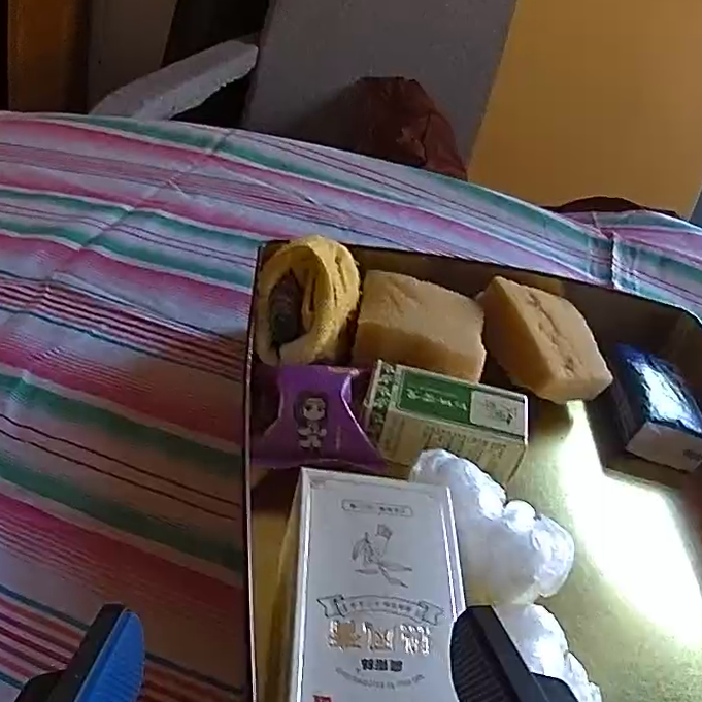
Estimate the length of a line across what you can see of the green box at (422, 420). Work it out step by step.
Real size ~ 7.5 cm
Edge pixels: (357, 405), (526, 446)
Size in pixels = sqrt((526 - 357)**2 + (446 - 405)**2) = 174 px
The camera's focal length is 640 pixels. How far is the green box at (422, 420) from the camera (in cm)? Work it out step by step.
Depth = focal length * real size / size in pixels = 640 * 7.5 / 174 = 27.6 cm
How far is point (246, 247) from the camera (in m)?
0.404
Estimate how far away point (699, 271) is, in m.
0.471
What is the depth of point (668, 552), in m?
0.275
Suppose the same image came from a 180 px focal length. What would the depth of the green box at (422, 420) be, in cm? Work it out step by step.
Depth = focal length * real size / size in pixels = 180 * 7.5 / 174 = 7.8 cm
